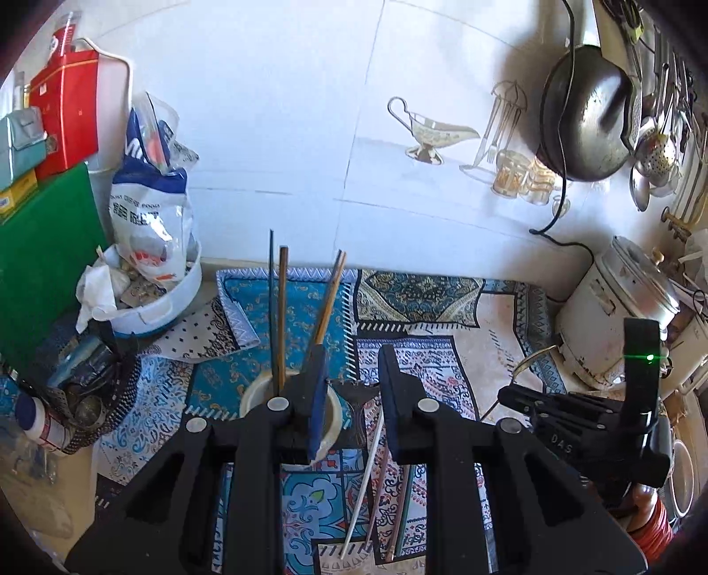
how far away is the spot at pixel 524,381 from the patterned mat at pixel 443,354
0.167 meters
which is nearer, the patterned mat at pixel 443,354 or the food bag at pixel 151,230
the food bag
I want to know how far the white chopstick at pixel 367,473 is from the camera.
0.256 meters
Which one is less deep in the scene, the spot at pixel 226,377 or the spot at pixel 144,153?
the spot at pixel 144,153
